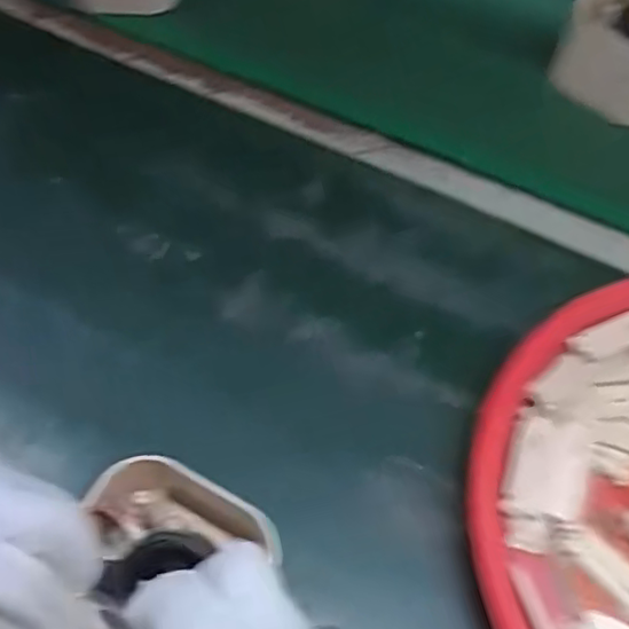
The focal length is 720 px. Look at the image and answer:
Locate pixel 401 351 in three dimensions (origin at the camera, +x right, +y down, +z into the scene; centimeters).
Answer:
(5.0, 2.1, 42.1)

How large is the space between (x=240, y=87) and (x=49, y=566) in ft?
1.195

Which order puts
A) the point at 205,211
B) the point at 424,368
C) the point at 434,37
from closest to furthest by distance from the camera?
1. the point at 424,368
2. the point at 205,211
3. the point at 434,37

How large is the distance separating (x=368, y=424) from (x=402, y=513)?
50mm

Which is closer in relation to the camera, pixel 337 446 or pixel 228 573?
pixel 228 573

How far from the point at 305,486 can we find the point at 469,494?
0.280ft

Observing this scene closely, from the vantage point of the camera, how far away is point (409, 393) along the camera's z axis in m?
0.410

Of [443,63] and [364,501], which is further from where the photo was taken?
[443,63]

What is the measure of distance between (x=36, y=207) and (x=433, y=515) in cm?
31.5

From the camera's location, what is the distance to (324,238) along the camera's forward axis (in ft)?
1.520

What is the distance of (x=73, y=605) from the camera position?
0.287 m

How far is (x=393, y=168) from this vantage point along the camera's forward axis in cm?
49.5

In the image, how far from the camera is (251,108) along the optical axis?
1.687 ft

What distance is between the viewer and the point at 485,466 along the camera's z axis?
0.383 metres

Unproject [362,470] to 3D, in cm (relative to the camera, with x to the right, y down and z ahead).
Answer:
(2.5, 8.4, 39.0)

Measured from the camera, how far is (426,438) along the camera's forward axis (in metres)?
0.396

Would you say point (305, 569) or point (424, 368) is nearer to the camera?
point (305, 569)

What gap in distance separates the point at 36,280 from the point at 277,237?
0.507 feet

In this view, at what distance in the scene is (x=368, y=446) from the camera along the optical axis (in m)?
0.395

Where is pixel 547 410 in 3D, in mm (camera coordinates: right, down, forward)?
(124, 52, 396)

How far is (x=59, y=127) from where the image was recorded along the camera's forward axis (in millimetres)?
497

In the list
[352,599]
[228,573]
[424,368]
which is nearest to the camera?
[228,573]

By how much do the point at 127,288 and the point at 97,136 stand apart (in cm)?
12.7
